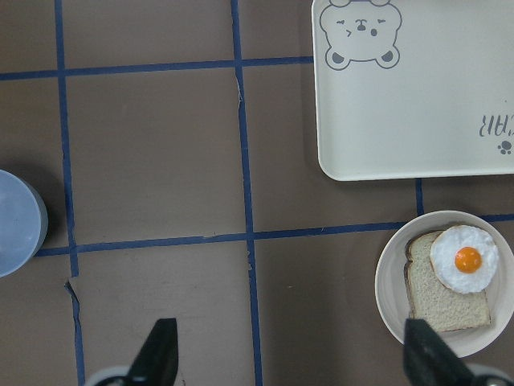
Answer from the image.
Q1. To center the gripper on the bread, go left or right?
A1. Easy: right.

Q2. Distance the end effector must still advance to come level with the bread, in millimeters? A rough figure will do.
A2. Something like 332 millimetres.

